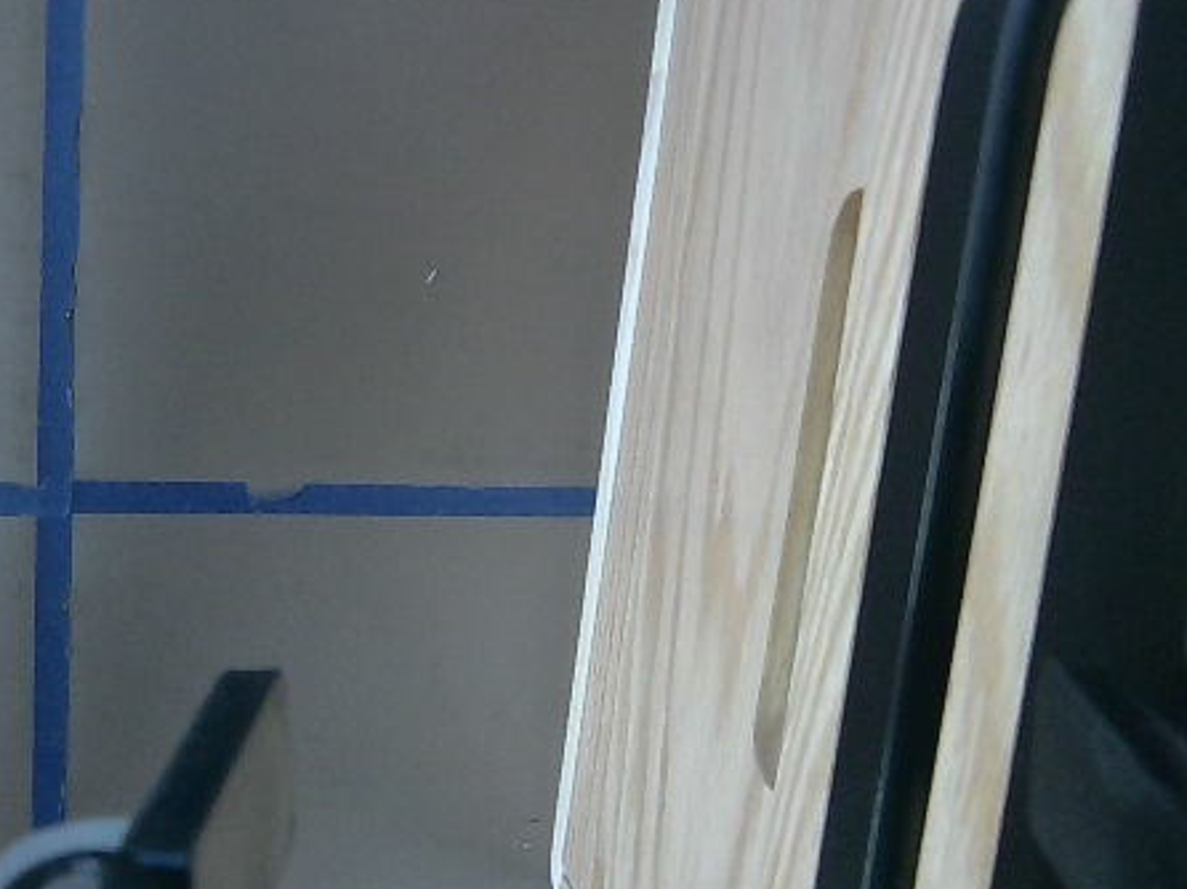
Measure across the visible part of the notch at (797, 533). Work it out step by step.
Actual size ≈ 12.1 cm
Edge pixels: (761, 777), (849, 192)
Size in the image = √((849 − 761)² + (777 − 192)²) = 592 px
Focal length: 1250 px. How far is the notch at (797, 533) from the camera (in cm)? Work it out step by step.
Depth = focal length × actual size ÷ size in the image = 1250 × 12.1 ÷ 592 = 25.5 cm
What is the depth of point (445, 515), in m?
0.391
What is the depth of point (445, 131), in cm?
37.4
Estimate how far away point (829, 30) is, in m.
0.261
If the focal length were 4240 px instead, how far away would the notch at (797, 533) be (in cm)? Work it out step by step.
Depth = focal length × actual size ÷ size in the image = 4240 × 12.1 ÷ 592 = 86.7 cm
